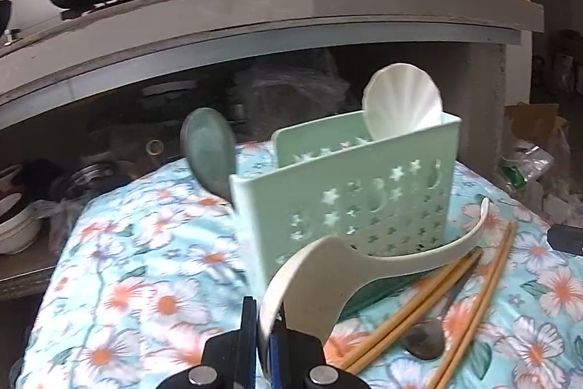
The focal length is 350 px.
Input: In this picture, how far from the camera is the mint-green perforated utensil holder?
(1) 0.444 m
(2) 0.924 m
(3) 0.213 m
Output: 3
Input: In this picture, how far from the camera is the floral cloth?
(1) 2.285 m
(2) 1.165 m
(3) 0.594 m
(4) 0.303 m
Output: 4
Input: In this picture, how far from the camera is the metal spoon located at (208,139)?
(1) 0.216 m
(2) 0.374 m
(3) 0.072 m
(4) 0.125 m
Output: 1
Input: how long is the thing, the metal spoon located at (208,139)
(1) 0.056 m
(2) 0.030 m
Output: 1
